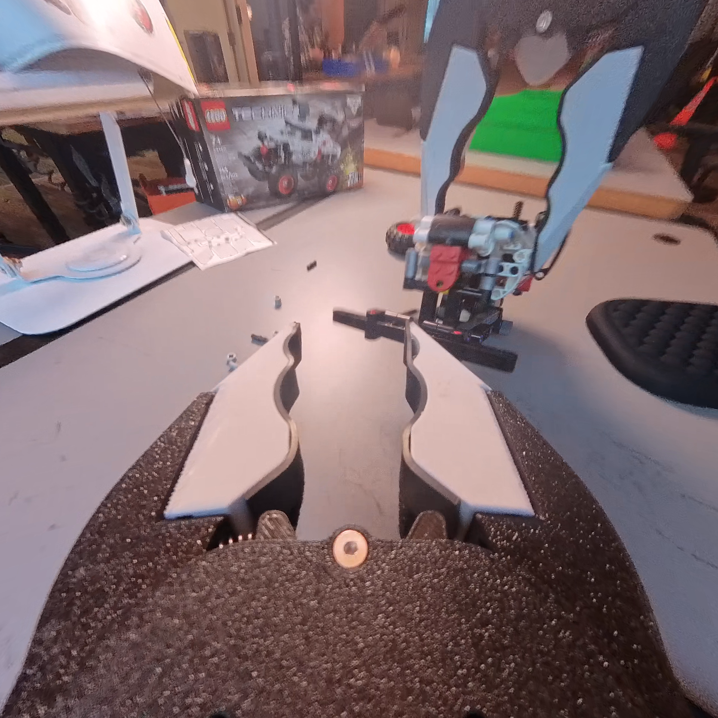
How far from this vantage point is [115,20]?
258mm

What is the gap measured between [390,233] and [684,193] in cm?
52.0

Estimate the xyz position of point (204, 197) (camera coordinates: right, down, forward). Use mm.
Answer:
(-250, -261, 486)

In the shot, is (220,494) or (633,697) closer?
(633,697)

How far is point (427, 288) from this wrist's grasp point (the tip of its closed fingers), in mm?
68

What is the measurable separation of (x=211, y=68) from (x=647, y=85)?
2153 millimetres

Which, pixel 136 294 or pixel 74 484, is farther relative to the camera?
pixel 136 294

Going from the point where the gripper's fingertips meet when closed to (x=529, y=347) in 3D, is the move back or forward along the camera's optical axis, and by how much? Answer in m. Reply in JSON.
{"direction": "forward", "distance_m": 0.127}

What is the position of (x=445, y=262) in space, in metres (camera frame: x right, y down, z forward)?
(0.051, -0.056, 0.177)

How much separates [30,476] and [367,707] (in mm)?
252

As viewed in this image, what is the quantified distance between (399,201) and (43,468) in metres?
0.563

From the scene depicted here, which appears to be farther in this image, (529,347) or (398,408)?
(529,347)

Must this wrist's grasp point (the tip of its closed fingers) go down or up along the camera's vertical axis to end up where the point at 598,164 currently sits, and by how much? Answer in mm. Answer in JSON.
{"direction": "up", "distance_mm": 81}

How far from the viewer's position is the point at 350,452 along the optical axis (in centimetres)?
20.2

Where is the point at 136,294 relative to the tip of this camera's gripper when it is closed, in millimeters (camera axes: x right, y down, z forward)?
(-237, -54, 168)

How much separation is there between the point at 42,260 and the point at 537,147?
0.832 m

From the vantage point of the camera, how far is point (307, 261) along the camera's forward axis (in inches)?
15.05

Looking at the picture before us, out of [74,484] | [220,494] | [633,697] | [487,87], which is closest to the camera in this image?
[633,697]

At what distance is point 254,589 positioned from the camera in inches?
1.85

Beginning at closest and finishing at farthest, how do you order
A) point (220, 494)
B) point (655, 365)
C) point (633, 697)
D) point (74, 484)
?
point (633, 697) < point (220, 494) < point (74, 484) < point (655, 365)

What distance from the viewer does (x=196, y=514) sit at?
0.201 ft

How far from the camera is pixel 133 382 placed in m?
0.238

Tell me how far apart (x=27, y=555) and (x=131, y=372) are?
128 millimetres

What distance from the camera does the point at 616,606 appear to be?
0.049 meters

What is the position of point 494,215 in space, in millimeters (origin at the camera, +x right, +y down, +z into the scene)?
(227, -242, 506)

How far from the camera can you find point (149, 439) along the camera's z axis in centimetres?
20.4

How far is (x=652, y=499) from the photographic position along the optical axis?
18.6 centimetres
